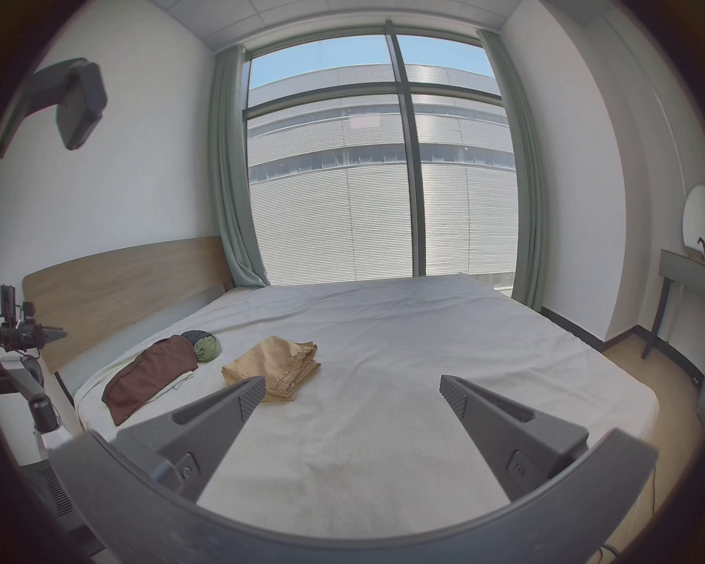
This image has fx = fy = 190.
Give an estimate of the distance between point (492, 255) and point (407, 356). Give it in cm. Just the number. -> 139.2
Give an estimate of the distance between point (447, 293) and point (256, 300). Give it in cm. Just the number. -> 117.5
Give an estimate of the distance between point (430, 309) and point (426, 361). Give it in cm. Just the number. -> 37.6
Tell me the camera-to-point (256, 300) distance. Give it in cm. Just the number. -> 117.3
